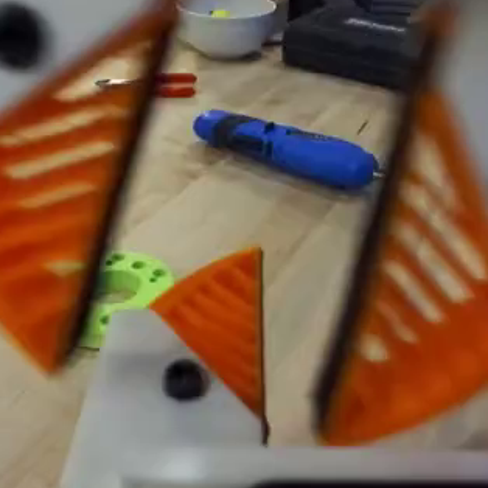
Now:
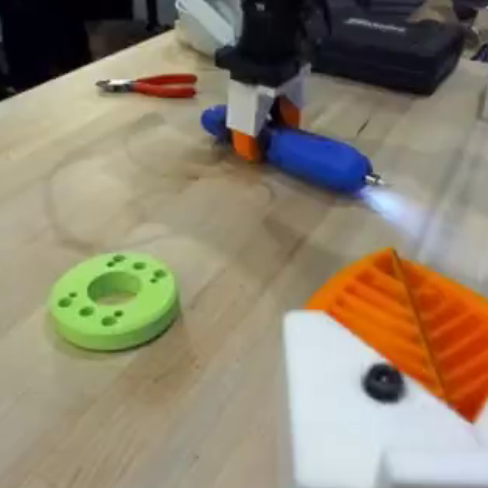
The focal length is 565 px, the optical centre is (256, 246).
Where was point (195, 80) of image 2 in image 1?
[194, 80]
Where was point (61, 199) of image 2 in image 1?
hidden
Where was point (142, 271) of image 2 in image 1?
[141, 270]
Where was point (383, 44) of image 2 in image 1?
[382, 44]
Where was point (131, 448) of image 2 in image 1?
hidden
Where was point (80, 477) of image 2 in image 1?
hidden
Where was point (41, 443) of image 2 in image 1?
[40, 442]
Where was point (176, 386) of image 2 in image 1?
hidden
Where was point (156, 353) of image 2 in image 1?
hidden
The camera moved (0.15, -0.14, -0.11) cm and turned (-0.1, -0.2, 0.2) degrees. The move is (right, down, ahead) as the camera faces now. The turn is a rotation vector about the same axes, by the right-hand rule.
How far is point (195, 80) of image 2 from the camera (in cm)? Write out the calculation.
In image 1: (194, 80)
Lens distortion: small
Corrected for the turn = (194, 80) rotated by (0.1, 0.2, -0.2) degrees = (195, 79)
Disparity in y = 79 - 80 = -1 px, too small to triangulate
Depth by eye: about 76.9 cm
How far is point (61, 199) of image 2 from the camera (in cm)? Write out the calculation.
In image 1: hidden, so can't triangulate
Depth by eye: about 53.3 cm
